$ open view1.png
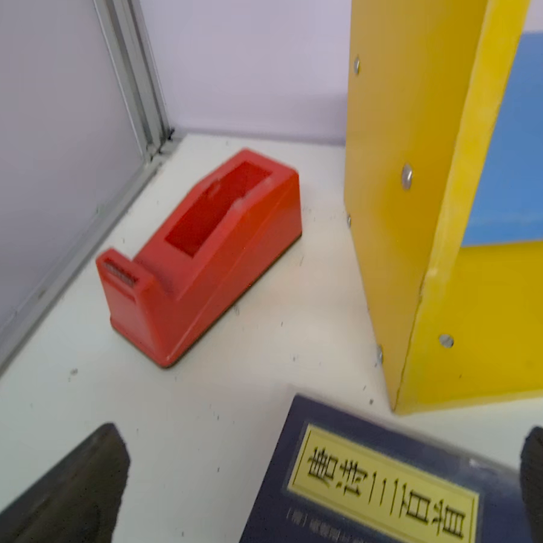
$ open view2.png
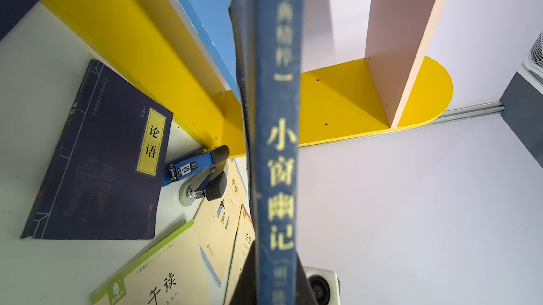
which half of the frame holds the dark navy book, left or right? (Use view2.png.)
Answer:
left
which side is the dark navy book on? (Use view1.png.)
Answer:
right
